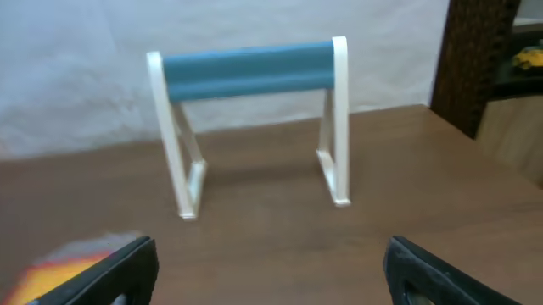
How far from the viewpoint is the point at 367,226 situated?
473 millimetres

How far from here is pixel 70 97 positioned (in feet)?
2.144

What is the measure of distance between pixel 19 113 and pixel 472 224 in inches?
38.47

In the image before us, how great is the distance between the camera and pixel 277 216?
19.83 inches

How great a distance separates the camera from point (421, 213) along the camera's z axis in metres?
0.486

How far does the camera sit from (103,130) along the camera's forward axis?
2.327 feet

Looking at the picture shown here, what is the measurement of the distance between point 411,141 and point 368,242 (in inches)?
13.01

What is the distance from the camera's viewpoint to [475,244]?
431 millimetres

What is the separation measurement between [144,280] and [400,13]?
2.565ft

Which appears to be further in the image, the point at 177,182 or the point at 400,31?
the point at 400,31

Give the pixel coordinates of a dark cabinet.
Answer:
(492, 59)

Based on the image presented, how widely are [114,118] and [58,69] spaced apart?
0.491 ft

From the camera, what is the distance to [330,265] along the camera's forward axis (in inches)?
16.53

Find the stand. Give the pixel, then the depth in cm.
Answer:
[255, 71], 41.3 cm

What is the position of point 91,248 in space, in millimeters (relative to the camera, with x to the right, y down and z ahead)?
(-304, 159, 468)

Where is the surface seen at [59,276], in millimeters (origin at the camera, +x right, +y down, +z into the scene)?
(-281, 163, 368)

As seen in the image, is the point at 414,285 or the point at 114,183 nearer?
the point at 414,285

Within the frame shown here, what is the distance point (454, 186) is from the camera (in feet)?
1.750

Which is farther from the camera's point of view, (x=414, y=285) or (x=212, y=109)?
(x=212, y=109)
